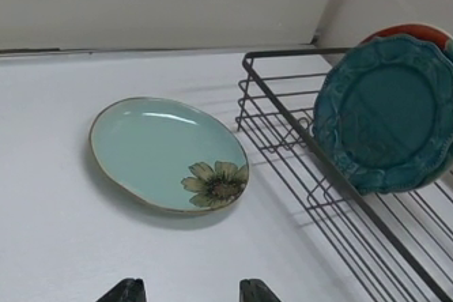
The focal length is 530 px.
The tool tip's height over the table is 317 millimeters.
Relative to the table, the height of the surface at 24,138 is 0 millimeters.
